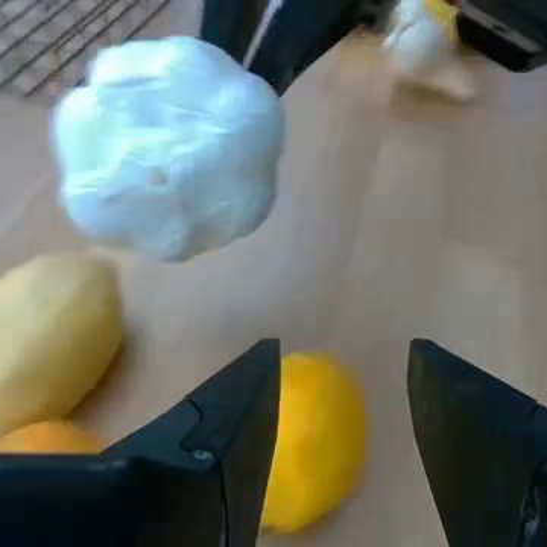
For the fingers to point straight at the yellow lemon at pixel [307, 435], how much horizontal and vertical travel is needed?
0.3 inches left / 2.0 inches down
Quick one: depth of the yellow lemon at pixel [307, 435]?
about 6.6 inches
